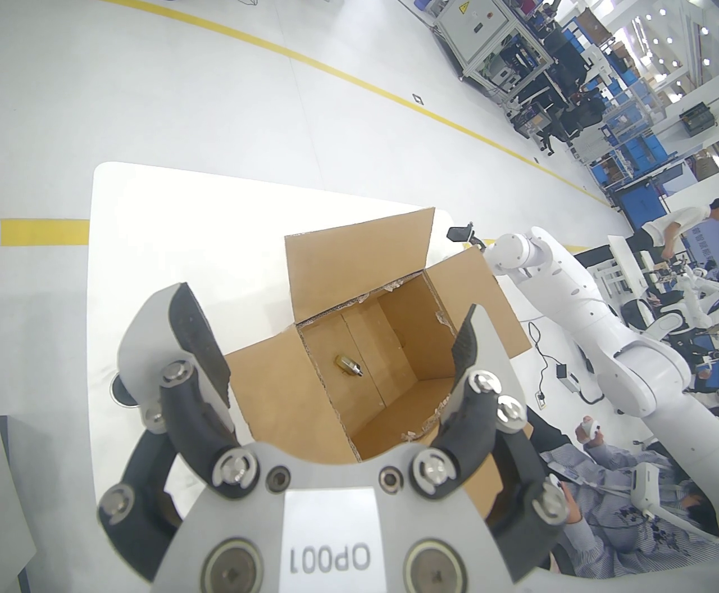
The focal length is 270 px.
The depth at the spot at x=567, y=145 is 587 centimetres.
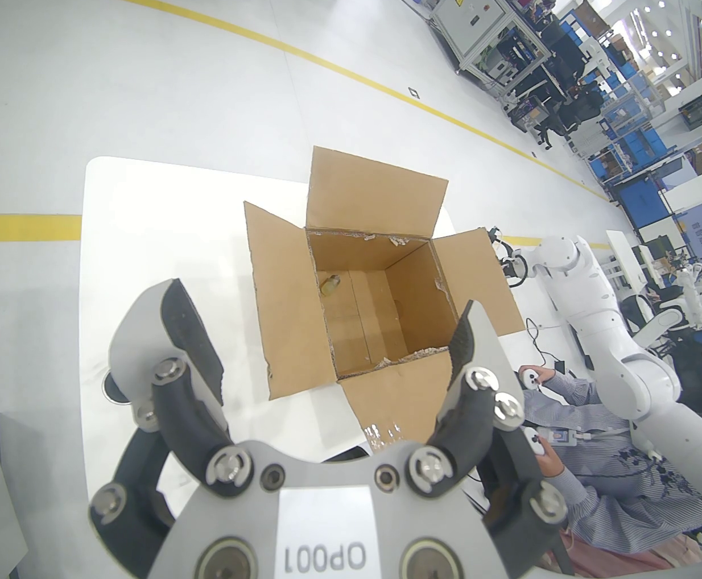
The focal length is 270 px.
The depth at the spot at x=232, y=261 is 51 centimetres.
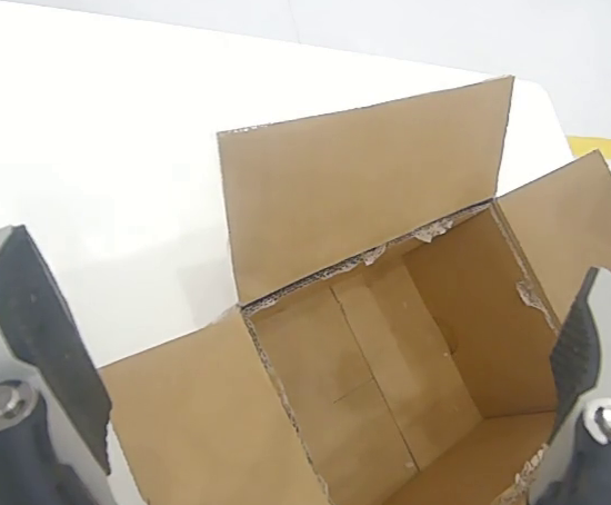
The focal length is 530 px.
The depth at the spot at x=584, y=221 is 52 centimetres.
